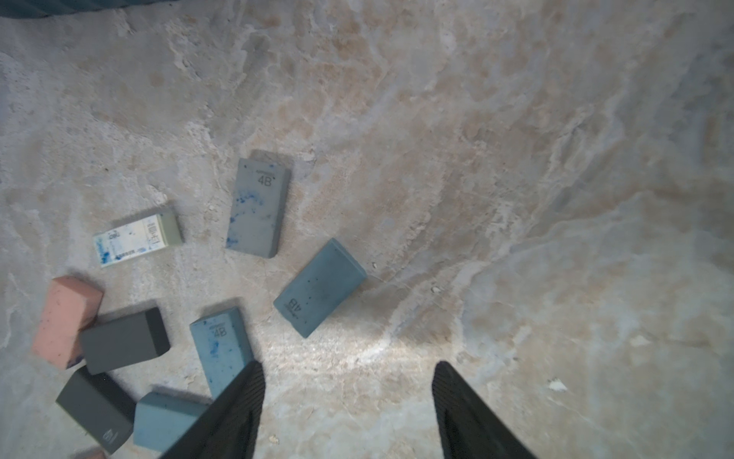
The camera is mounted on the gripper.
Q1. After a horizontal mirror of the image, is the dark grey eraser @ [124, 340] found to the left or right of the teal eraser @ [319, 288]?
A1. Right

Q2. Would a small pan to the right move the white wrapped eraser @ [137, 237] closer to the edge of the picture?
A2. Yes

Q3. Would sliding the teal eraser @ [319, 288] rightward in the image start closing the horizontal gap to the pink eraser @ [65, 319]?
A3. No

Q4. Laying a cloth over one half of the frame, left or right, which half leaves the white wrapped eraser @ [137, 237] uncovered?
A4. Right

Q5. Which way, left or right, should the robot turn its wrist to bring the pink eraser @ [65, 319] to the middle of the picture?
A5. Left

